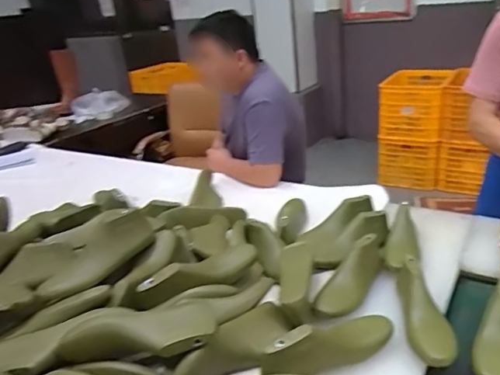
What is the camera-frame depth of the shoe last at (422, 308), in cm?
81.9
